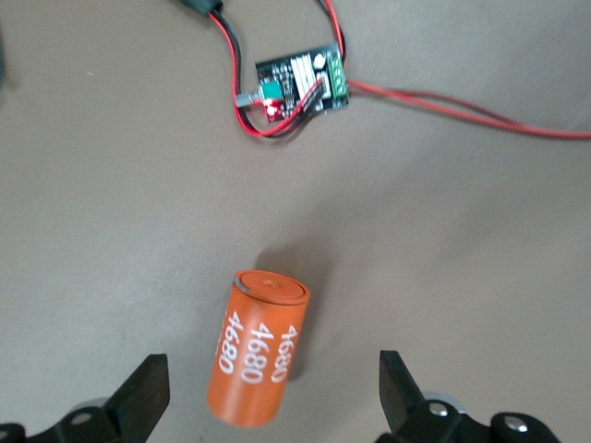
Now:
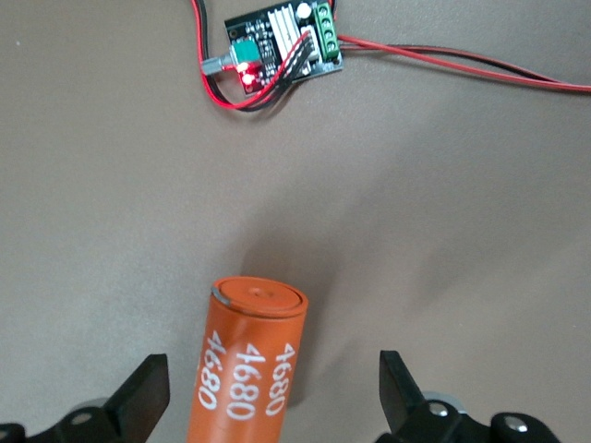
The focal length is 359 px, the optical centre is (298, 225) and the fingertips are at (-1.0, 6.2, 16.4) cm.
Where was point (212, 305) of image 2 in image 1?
[234, 291]
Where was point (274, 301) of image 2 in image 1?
[283, 291]
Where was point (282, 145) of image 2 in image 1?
[296, 165]
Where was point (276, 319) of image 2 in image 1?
[283, 306]
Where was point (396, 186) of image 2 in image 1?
[388, 204]
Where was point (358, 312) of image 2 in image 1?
[353, 305]
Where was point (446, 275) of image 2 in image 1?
[429, 278]
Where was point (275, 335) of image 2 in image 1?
[282, 318]
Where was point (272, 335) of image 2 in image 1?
[280, 318]
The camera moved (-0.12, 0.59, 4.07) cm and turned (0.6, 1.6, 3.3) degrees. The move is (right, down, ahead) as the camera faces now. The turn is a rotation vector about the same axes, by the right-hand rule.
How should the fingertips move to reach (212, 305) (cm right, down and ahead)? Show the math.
Same point in image 1: (234, 291)
Lens distortion: small
Without the rotation = (234, 291) rotated by (-0.6, -1.6, -3.3) degrees = (228, 299)
Disparity in x = 228 - 212 = 16 px
Pixels from centre = 228 - 298 = -70 px
Depth = (focal length * move right - pixels from centre * move ahead) / disparity = (359 * (-0.12) - (-70) * 4.07) / 16 = (-43.08 - (-284.9)) / 16 = 241.82 / 16 = 15.1 cm
Right of the camera = (x - centre x) * depth / focal length = (212 - 298) * 15.1 / 359 = -3.6 cm
Down from the camera = (y - centre y) * depth / focal length = (305 - 225) * 15.1 / 359 = 3.4 cm
Offset = (right, down, depth) - fingertips = (-3.6, 3.4, 15.1) - (-1.0, 6.2, 16.4) = (-2.6, -2.8, -1.3) cm
Between the fingers? no
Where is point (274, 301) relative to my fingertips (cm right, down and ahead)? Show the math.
Same point in image 1: (283, 291)
Lens distortion: small
Without the rotation = (283, 291) rotated by (-0.6, -1.6, -3.3) degrees = (277, 296)
Disparity in y = 296 - 301 = -5 px, too small to triangulate
Depth ~ 16.3 cm
Right of the camera = (x - centre x) * depth / focal length = (274 - 298) * 16.3 / 359 = -1.1 cm
Down from the camera = (y - centre y) * depth / focal length = (301 - 225) * 16.3 / 359 = 3.5 cm
Offset = (right, down, depth) - fingertips = (-1.1, 3.5, 16.3) - (-1.0, 6.2, 16.4) = (-0.1, -2.7, -0.1) cm
Between the fingers? no
